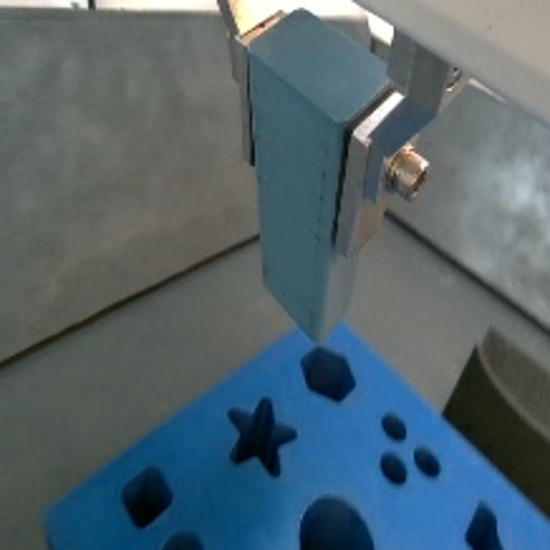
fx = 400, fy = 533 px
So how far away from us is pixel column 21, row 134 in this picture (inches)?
Maybe 12.7 inches.

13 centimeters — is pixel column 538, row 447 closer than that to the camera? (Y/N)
N

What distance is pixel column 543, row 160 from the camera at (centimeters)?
Roughly 52.2 centimeters.

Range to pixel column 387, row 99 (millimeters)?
It's 112 millimeters away.

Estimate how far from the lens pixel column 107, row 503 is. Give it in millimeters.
208 millimeters or so.

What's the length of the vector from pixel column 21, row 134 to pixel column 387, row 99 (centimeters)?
It comes to 32.3 centimeters.

